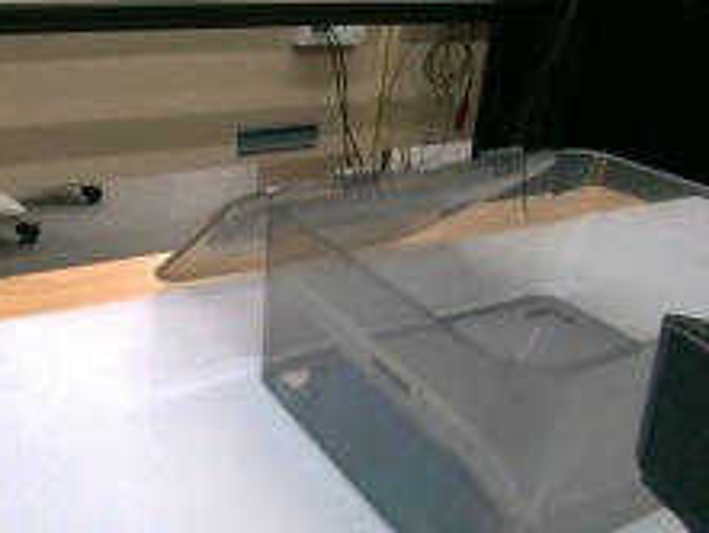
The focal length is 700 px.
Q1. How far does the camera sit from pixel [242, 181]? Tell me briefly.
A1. Looks like 2345 millimetres.

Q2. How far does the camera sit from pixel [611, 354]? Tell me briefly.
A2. Looks like 229 millimetres.

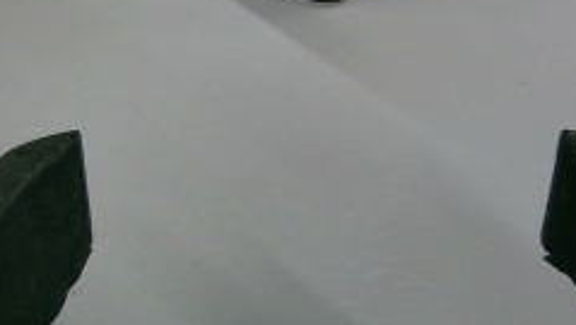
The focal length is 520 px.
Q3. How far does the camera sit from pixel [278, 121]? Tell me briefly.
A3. Looks like 179 millimetres.

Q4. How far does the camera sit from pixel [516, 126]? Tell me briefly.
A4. Looks like 204 millimetres.

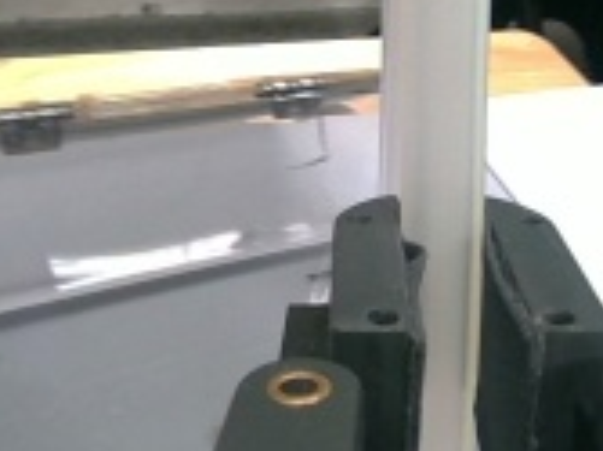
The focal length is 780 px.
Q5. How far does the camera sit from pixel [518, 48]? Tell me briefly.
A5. Looks like 623 millimetres.

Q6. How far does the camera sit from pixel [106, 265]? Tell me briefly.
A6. Looks like 358 millimetres.

